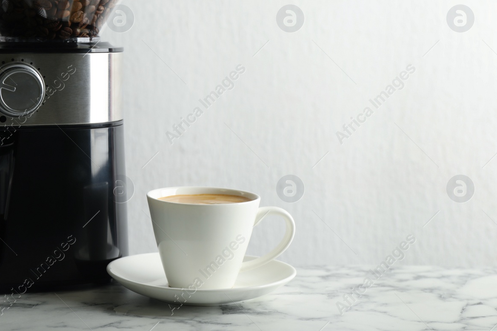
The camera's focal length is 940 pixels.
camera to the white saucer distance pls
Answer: Looks like 672 mm.
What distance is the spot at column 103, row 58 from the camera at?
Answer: About 713 mm.
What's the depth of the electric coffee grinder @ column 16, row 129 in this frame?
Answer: 697 mm from the camera.
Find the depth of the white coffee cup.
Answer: It's roughly 662 mm from the lens.
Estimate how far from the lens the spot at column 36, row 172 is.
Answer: It's about 702 mm away.
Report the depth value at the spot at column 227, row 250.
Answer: Approximately 665 mm.
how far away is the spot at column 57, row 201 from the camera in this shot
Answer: Depth: 704 mm.
